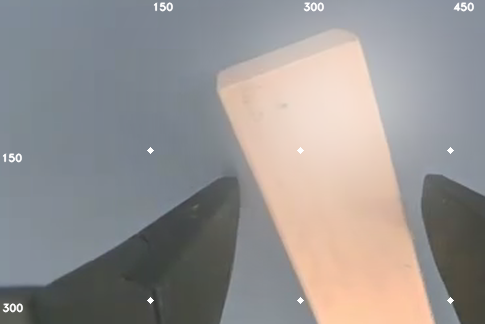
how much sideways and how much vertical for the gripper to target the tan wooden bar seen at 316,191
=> Left by 0.004 meters, up by 0.014 meters.
